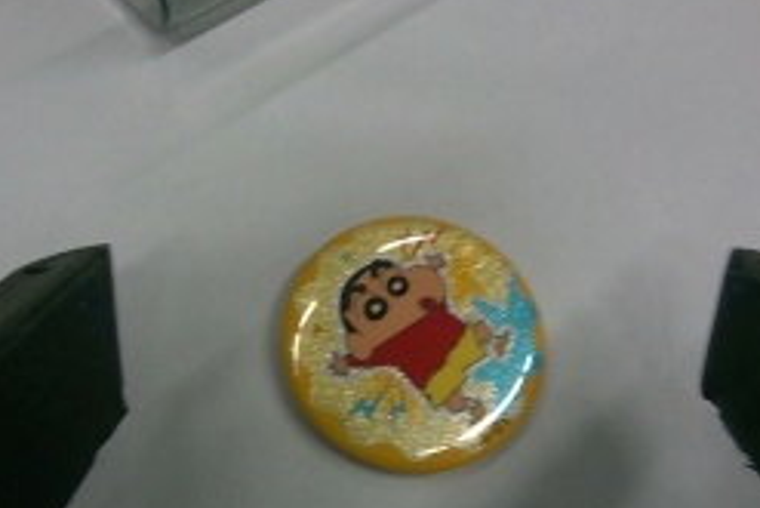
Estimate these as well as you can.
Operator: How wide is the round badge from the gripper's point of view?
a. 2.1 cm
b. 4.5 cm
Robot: b
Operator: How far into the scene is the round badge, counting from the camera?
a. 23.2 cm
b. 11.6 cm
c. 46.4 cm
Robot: b
